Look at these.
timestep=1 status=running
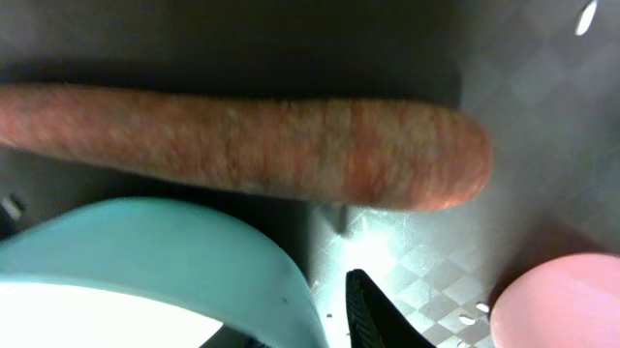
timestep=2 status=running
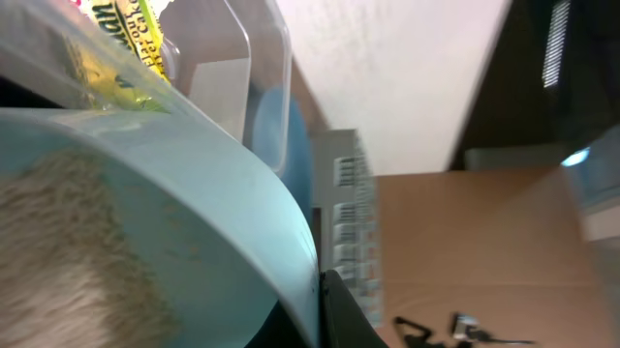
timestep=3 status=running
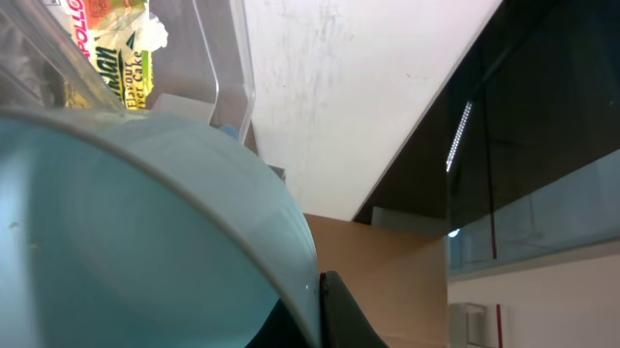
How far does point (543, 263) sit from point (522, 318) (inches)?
about 20.8 inches
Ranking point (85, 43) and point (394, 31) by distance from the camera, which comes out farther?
point (394, 31)
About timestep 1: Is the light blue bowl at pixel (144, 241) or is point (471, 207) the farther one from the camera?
point (471, 207)
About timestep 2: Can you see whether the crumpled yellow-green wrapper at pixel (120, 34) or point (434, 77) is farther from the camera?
point (434, 77)
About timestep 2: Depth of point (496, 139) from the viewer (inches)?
about 43.2 inches
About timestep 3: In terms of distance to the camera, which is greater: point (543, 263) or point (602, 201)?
point (543, 263)
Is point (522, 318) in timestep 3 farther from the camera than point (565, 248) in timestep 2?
yes
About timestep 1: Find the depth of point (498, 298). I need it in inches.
about 4.7 inches
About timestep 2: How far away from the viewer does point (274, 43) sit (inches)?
about 9.9 inches
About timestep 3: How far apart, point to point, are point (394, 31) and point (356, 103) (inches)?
about 7.2 inches
